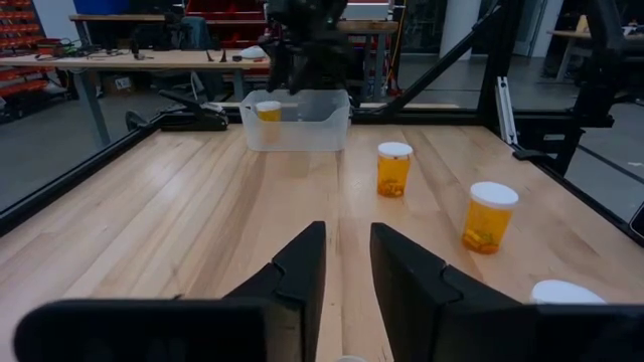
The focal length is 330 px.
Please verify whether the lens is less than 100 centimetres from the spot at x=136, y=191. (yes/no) yes
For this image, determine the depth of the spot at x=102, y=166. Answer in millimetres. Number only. 539
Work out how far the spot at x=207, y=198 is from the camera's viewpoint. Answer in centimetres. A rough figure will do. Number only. 45
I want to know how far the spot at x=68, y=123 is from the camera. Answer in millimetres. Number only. 3335
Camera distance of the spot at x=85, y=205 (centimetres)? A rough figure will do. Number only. 43
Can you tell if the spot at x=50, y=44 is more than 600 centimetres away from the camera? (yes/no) no
